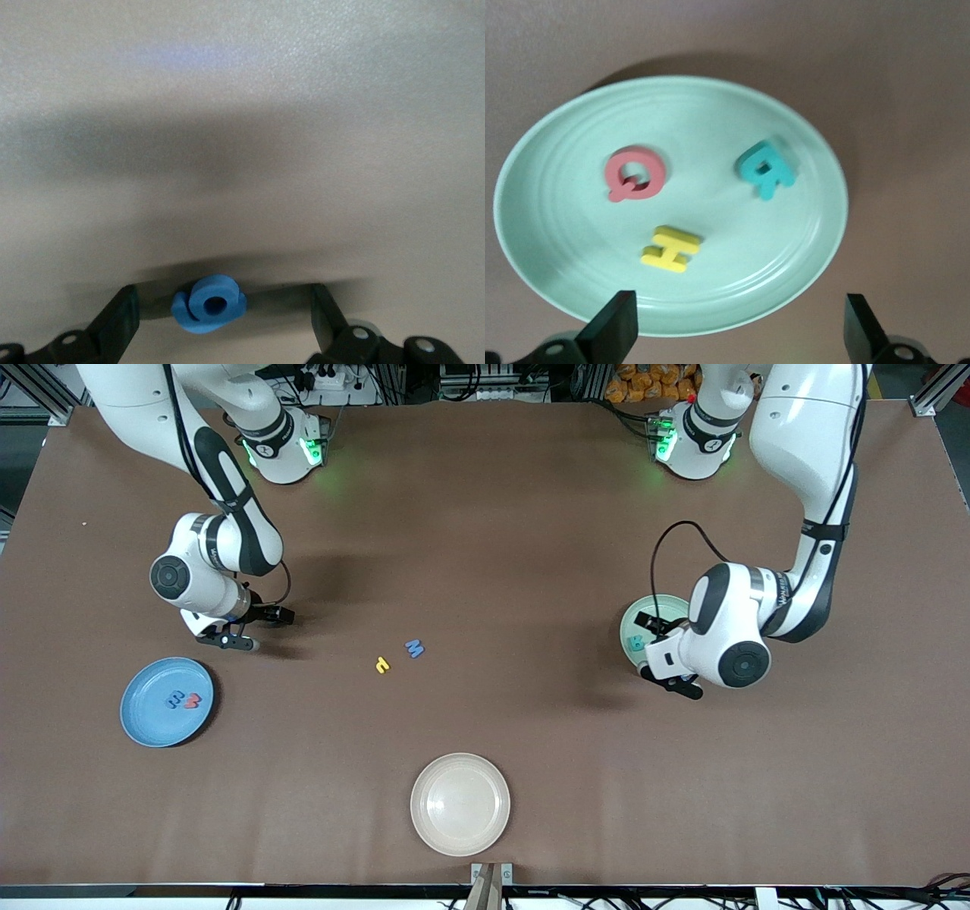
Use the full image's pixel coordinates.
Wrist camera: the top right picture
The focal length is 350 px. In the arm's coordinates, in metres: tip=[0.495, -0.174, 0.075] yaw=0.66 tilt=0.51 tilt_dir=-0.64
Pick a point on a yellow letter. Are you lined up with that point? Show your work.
Yellow letter: at (670, 250)
Spot straight below the gripper: (728, 207)
Error right in the picture ≈ -0.041 m
Error up in the picture ≈ -0.027 m
Picture right, in the arm's axes = (cos(yaw), sin(yaw)) = (cos(0.66), sin(0.66)) = (0.790, 0.613)
Picture up, in the arm's axes = (-sin(yaw), cos(yaw)) = (-0.613, 0.790)
Move = error right * picture right + error up * picture up = -0.041 * (0.790, 0.613) + (-0.027) * (-0.613, 0.790) = (-0.016, -0.046) m
Target = tip + move = (0.495, -0.174) + (-0.016, -0.046) = (0.479, -0.220) m
Distance to move = sqrt((-0.016)^2 + (-0.046)^2) = 0.049 m
Lined up (within 0.02 m)? 0.049 >= 0.02, so no
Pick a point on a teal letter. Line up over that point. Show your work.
Teal letter: at (766, 167)
Spot straight below the gripper: (728, 207)
Error right in the picture ≈ 0.025 m
Error up in the picture ≈ 0.030 m
Picture right, in the arm's axes = (cos(yaw), sin(yaw)) = (cos(0.66), sin(0.66)) = (0.790, 0.613)
Picture up, in the arm's axes = (-sin(yaw), cos(yaw)) = (-0.613, 0.790)
Move = error right * picture right + error up * picture up = 0.025 * (0.790, 0.613) + 0.030 * (-0.613, 0.790) = (0.001, 0.039) m
Target = tip + move = (0.495, -0.174) + (0.001, 0.039) = (0.496, -0.135) m
Distance to move = sqrt(0.001^2 + 0.039^2) = 0.039 m
Lined up before the move (within 0.02 m)? 0.039 >= 0.02, so no
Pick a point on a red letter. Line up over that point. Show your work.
Red letter: at (635, 173)
Spot straight below the gripper: (728, 207)
Error right in the picture ≈ -0.052 m
Error up in the picture ≈ 0.034 m
Picture right, in the arm's axes = (cos(yaw), sin(yaw)) = (cos(0.66), sin(0.66)) = (0.790, 0.613)
Picture up, in the arm's axes = (-sin(yaw), cos(yaw)) = (-0.613, 0.790)
Move = error right * picture right + error up * picture up = -0.052 * (0.790, 0.613) + 0.034 * (-0.613, 0.790) = (-0.062, -0.005) m
Target = tip + move = (0.495, -0.174) + (-0.062, -0.005) = (0.433, -0.179) m
Distance to move = sqrt((-0.062)^2 + (-0.005)^2) = 0.062 m
Lined up before the move (within 0.02 m)? 0.062 >= 0.02, so no
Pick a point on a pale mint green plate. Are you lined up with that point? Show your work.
Pale mint green plate: at (553, 264)
Spot straight below the gripper: (728, 207)
Error right in the picture ≈ -0.114 m
Error up in the picture ≈ -0.023 m
Picture right, in the arm's axes = (cos(yaw), sin(yaw)) = (cos(0.66), sin(0.66)) = (0.790, 0.613)
Picture up, in the arm's axes = (-sin(yaw), cos(yaw)) = (-0.613, 0.790)
Move = error right * picture right + error up * picture up = -0.114 * (0.790, 0.613) + (-0.023) * (-0.613, 0.790) = (-0.076, -0.088) m
Target = tip + move = (0.495, -0.174) + (-0.076, -0.088) = (0.419, -0.262) m
Distance to move = sqrt((-0.076)^2 + (-0.088)^2) = 0.116 m
Lined up (within 0.02 m)? 0.116 >= 0.02, so no
